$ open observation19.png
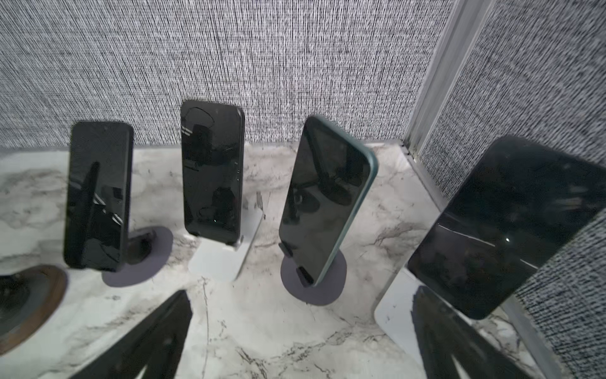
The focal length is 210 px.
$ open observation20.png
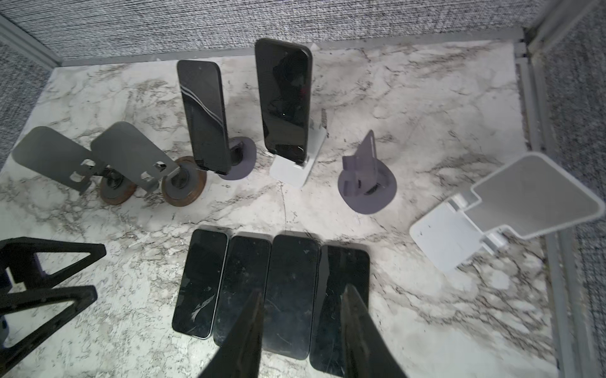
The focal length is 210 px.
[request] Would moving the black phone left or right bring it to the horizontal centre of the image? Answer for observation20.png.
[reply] Right.
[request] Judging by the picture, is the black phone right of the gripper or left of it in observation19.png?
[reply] Left.
